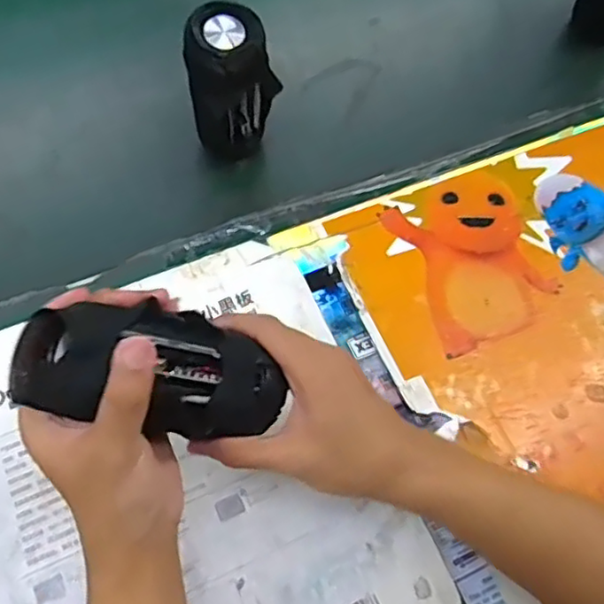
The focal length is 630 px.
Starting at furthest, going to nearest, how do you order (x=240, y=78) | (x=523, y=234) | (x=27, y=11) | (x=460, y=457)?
(x=27, y=11) > (x=523, y=234) > (x=240, y=78) > (x=460, y=457)

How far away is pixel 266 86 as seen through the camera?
0.547 meters

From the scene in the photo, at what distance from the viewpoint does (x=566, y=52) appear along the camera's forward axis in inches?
28.84

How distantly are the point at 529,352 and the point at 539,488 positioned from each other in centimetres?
14.7

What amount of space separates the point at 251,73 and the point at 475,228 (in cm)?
24.5

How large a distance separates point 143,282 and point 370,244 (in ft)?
0.669

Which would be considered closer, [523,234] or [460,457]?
[460,457]

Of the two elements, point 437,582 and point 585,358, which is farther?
point 585,358

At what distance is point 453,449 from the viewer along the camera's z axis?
0.435 meters

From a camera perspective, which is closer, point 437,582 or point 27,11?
point 437,582

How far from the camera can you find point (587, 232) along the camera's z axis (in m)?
0.588

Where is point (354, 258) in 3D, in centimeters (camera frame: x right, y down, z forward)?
(4.7, -4.0, 56.8)

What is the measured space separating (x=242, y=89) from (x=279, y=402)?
27.6 cm

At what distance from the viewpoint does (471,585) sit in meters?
0.465

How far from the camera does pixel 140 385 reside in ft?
1.134

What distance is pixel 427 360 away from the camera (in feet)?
1.731

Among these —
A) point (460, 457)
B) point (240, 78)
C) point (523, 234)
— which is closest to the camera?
point (460, 457)

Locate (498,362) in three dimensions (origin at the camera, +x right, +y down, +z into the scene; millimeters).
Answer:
(162, 49, 530)

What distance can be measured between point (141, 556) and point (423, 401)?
0.809 ft

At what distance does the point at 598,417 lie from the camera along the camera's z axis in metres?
0.519

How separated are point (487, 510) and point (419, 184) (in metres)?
0.308

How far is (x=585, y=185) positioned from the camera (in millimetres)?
612

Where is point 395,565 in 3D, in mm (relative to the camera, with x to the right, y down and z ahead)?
(66, 185, 461)
